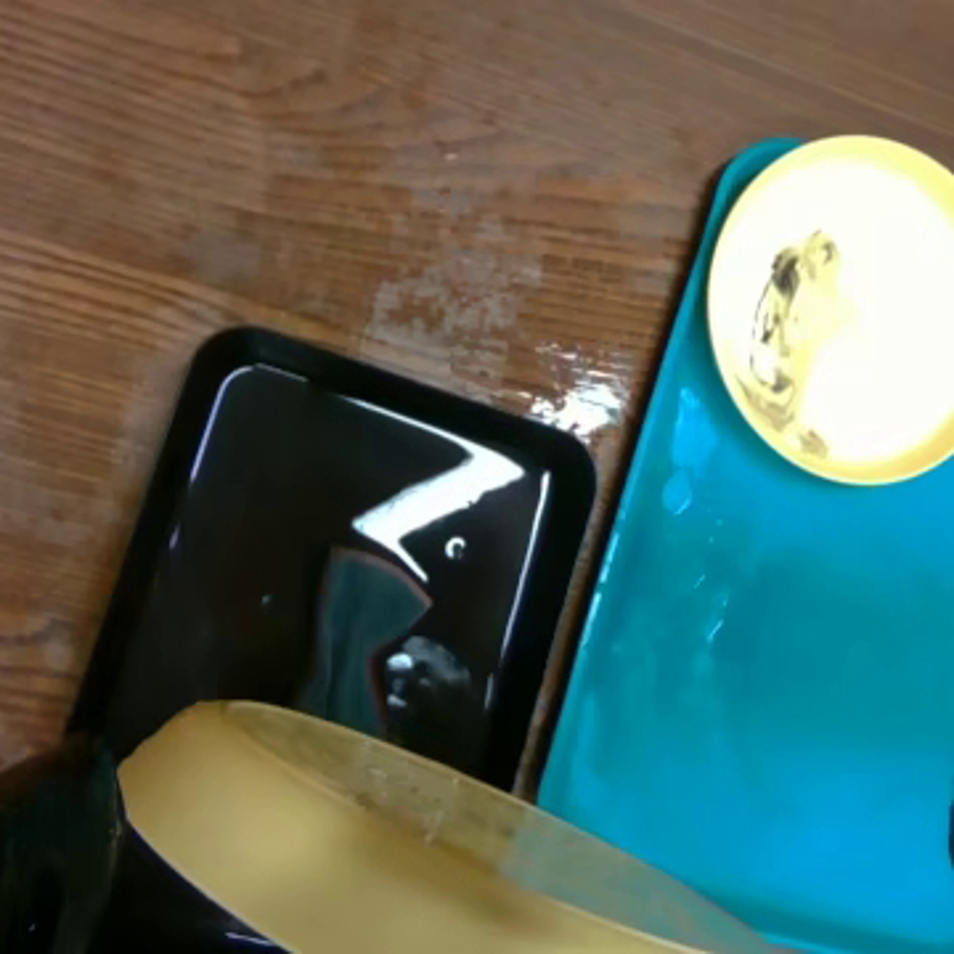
Prompt: Is the turquoise tray at [854, 610] located at the right of the gripper, in this picture? True or false?
Response: true

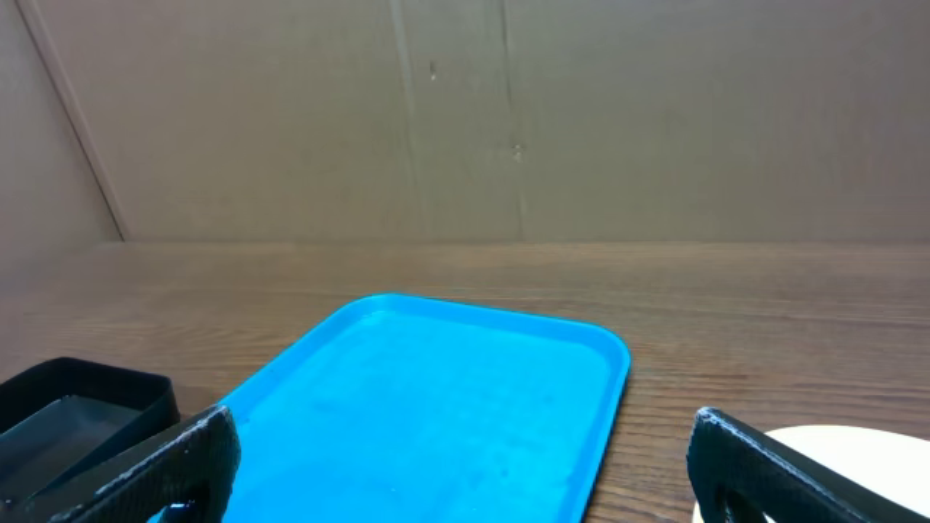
Prompt: Is the plate at [852, 445] located at the right of the gripper, in this picture? True or false?
Response: true

